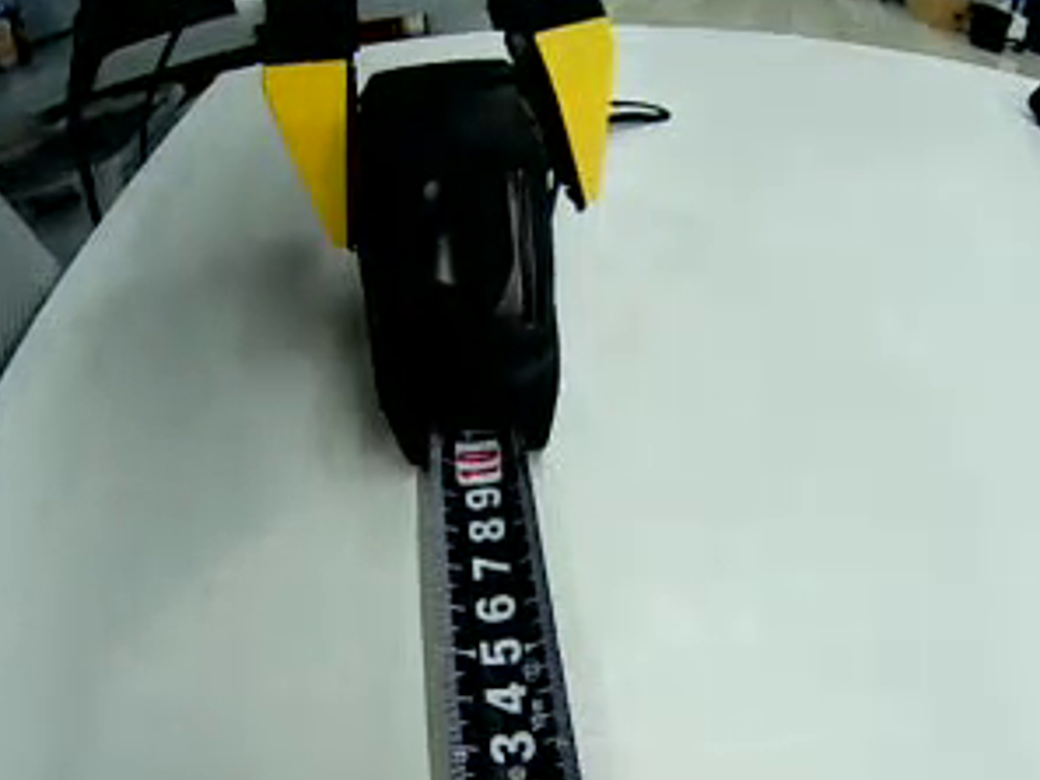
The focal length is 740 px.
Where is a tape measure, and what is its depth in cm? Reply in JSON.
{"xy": [516, 767], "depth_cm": 12.6}
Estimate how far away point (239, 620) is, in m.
0.161
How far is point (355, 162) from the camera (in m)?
0.158
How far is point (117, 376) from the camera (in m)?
0.221
